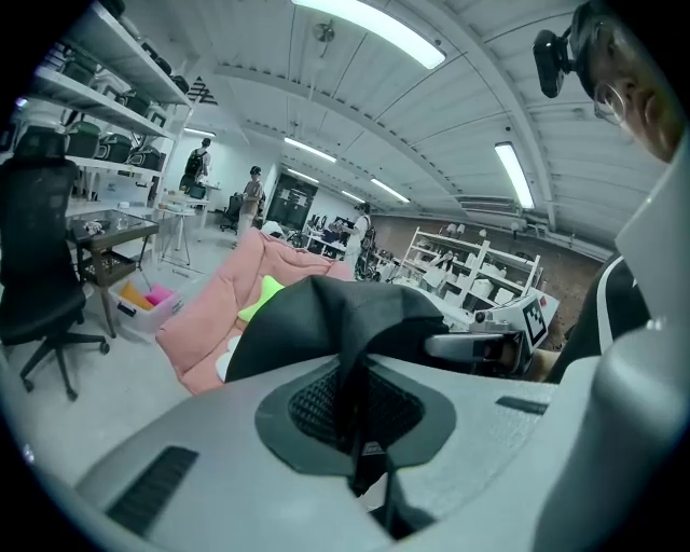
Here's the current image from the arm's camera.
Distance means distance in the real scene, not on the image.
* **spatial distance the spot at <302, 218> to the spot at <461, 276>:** 501 centimeters
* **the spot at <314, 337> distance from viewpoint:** 11 centimeters
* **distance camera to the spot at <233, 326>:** 67 centimeters
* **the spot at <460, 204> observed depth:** 307 centimeters
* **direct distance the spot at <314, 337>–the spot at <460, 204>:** 426 centimeters
